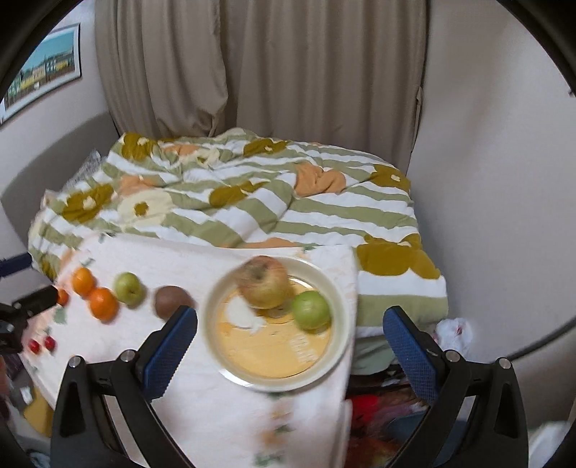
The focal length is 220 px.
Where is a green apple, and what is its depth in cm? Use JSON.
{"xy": [129, 289], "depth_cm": 28.2}
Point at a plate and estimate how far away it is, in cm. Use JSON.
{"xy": [301, 270], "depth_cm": 33.8}
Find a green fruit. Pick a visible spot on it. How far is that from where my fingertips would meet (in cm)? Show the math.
Where the fingertips would meet: at (290, 307), depth ≈ 12.9 cm
Green fruit: at (310, 309), depth ≈ 26.6 cm
Ahead = object depth - fingertip depth = 26.6 - 12.9 = 13.7 cm
Right of the fingertips ≈ 2.6 cm
Down from the fingertips ≈ 4.2 cm
Straight-line distance = sqrt(ahead^2 + right^2 + down^2) = sqrt(13.7^2 + 2.6^2 + 4.2^2) = 14.6 cm
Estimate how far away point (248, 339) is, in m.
0.278
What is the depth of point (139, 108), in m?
1.080
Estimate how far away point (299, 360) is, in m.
0.258
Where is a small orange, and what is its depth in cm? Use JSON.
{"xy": [103, 302], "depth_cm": 26.0}
